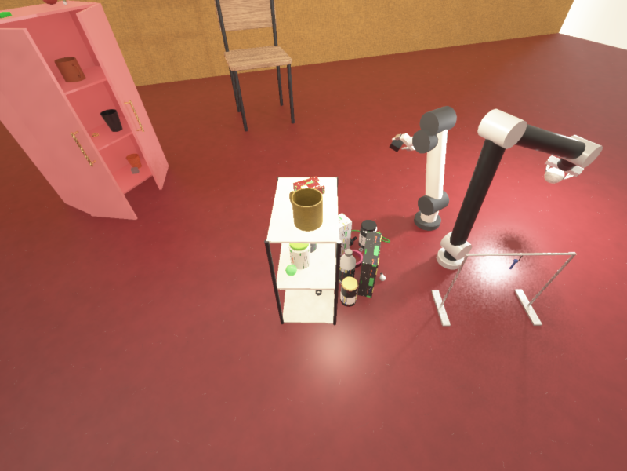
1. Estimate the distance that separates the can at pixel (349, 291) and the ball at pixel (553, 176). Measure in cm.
104.4
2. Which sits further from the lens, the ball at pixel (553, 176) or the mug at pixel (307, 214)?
ball
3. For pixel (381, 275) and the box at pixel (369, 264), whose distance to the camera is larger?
pixel (381, 275)
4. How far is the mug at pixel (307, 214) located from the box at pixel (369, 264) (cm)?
39.3
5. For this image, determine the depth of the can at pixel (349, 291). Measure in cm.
114.7
